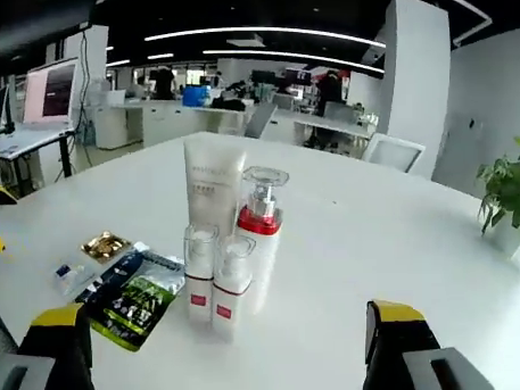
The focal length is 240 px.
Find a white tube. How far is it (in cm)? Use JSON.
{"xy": [214, 166], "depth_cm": 21.6}
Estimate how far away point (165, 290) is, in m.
0.281
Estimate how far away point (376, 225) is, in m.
0.462
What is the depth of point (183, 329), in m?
0.236
